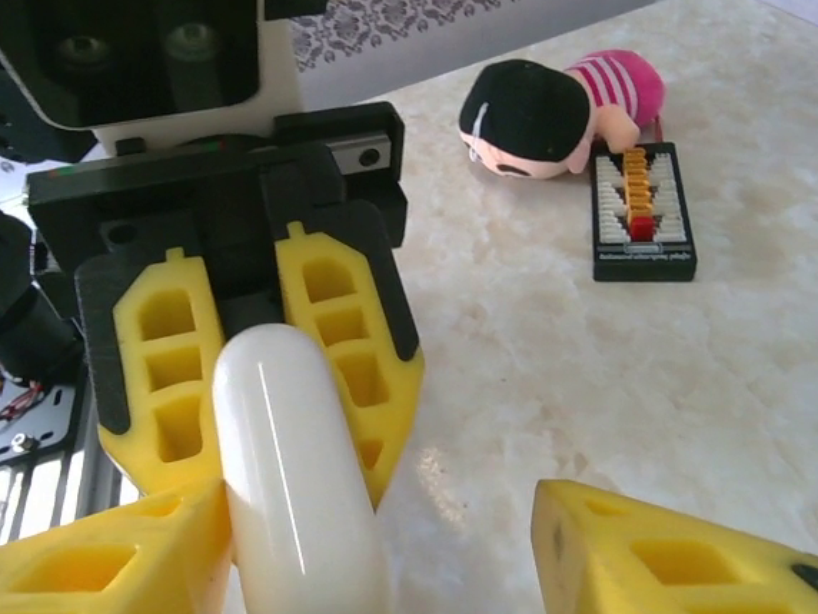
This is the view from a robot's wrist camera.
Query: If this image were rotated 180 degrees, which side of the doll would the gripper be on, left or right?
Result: Right
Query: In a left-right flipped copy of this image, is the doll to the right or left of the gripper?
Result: Left
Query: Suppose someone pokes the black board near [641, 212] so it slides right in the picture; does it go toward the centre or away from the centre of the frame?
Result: Away from the centre
